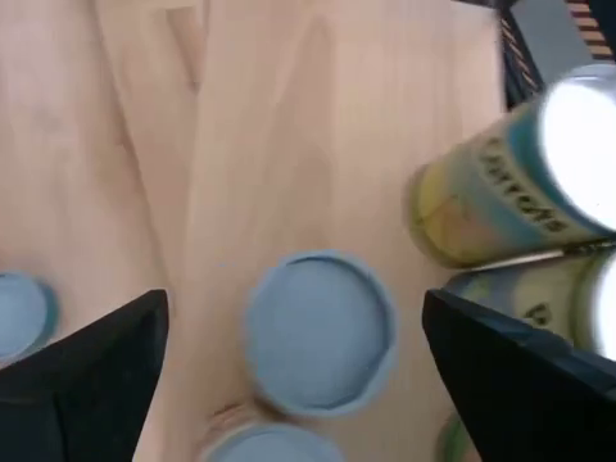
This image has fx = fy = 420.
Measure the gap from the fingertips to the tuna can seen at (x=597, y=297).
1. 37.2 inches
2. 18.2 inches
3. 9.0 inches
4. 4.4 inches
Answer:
4
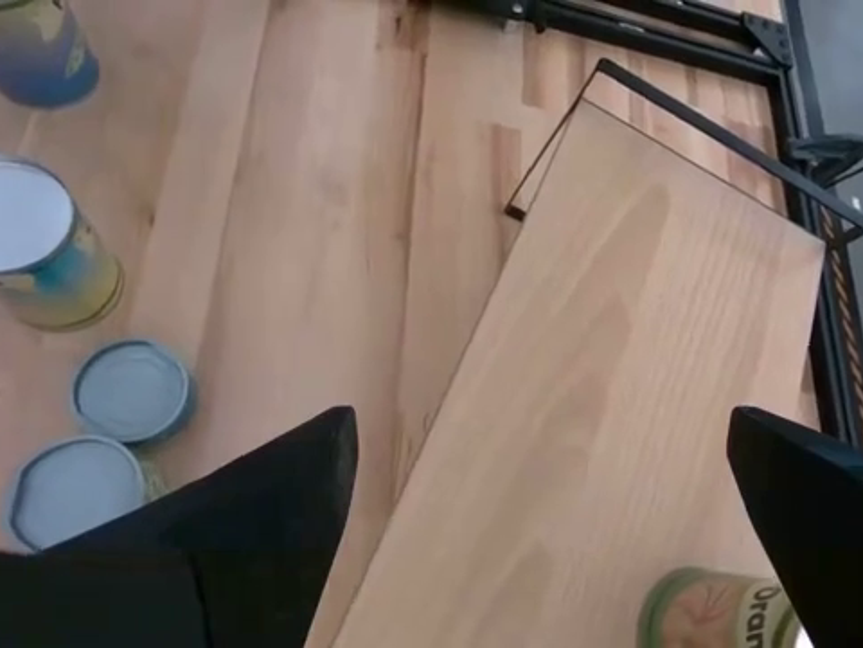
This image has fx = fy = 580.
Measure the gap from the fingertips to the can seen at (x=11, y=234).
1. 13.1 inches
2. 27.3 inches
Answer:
1
